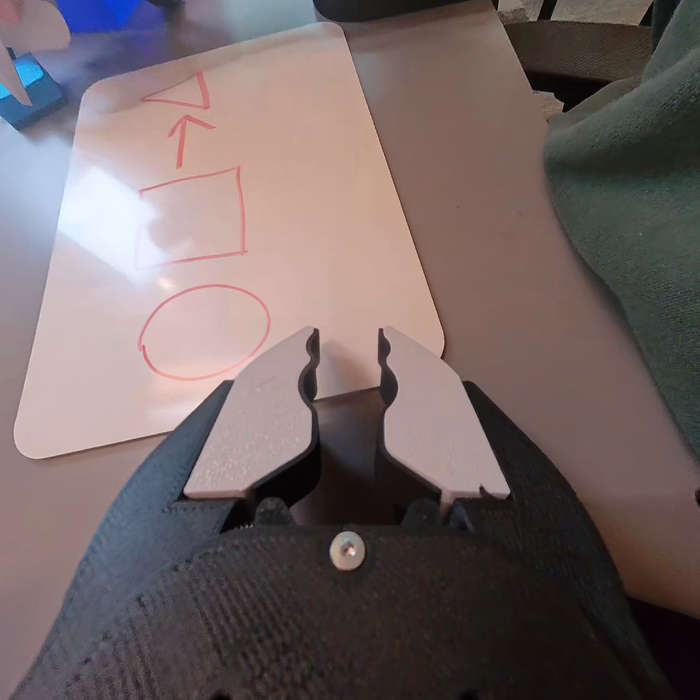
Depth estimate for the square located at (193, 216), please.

The square located at (193, 216) sits about 19.5 cm away.

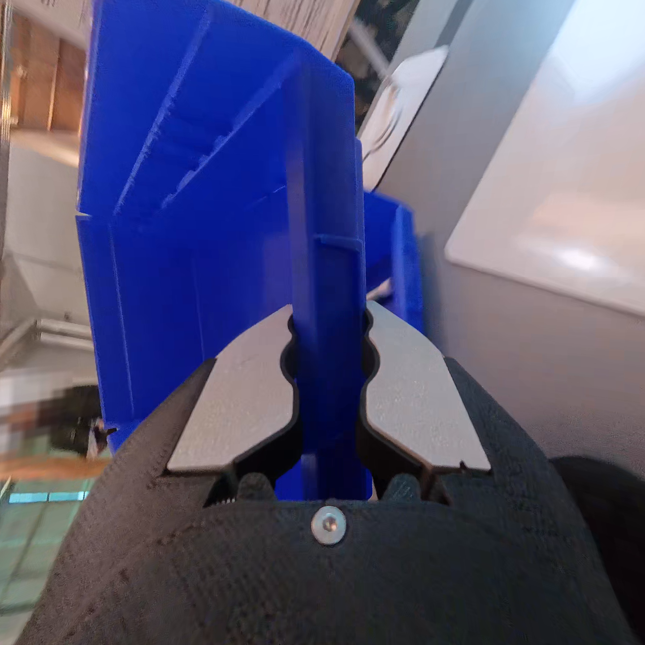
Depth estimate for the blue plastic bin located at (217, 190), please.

The blue plastic bin located at (217, 190) sits about 20.3 cm away.

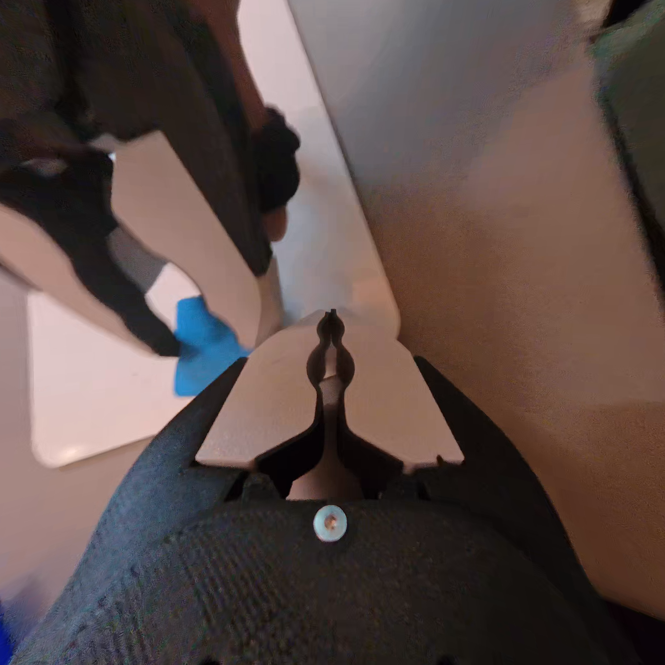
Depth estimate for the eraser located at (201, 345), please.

The eraser located at (201, 345) sits about 13.6 cm away.

